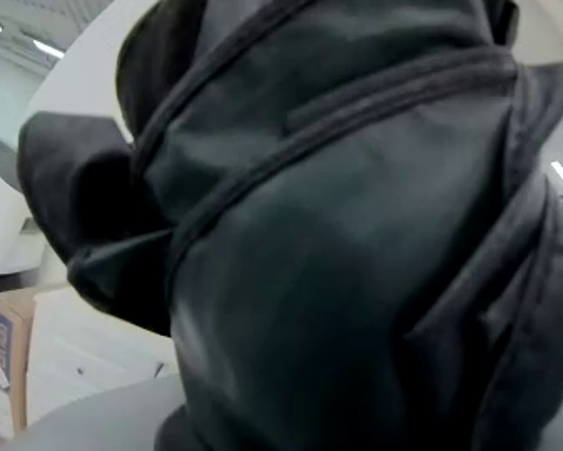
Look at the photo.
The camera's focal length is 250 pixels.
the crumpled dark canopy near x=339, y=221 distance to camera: 0.075 metres
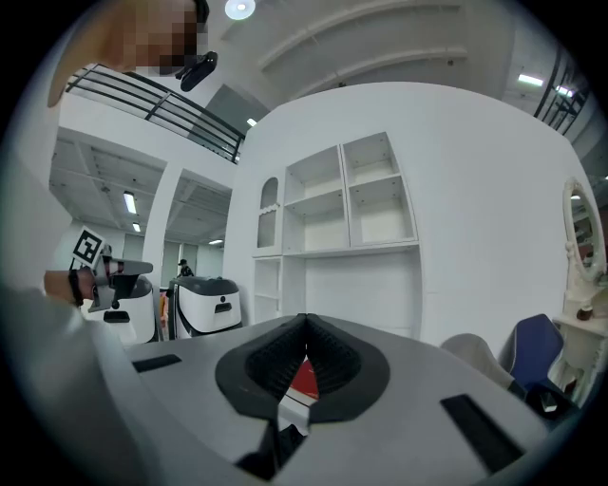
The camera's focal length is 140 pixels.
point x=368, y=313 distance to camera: 0.756 metres
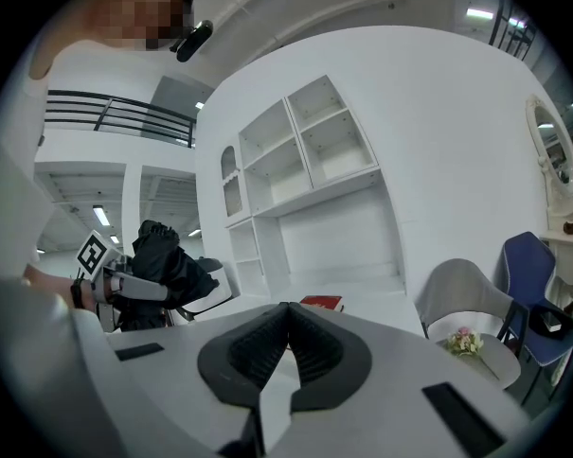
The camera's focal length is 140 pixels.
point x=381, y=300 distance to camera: 0.468 metres
